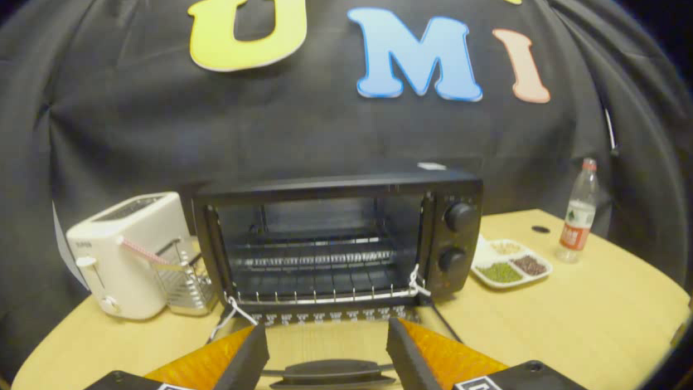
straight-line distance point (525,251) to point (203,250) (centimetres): 59.2
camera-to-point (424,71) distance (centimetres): 61.1
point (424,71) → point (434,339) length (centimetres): 69.3
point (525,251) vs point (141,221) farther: point (525,251)
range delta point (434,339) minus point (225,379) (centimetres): 4.0
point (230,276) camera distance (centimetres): 32.7
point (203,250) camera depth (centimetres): 30.3
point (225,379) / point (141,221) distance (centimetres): 34.8
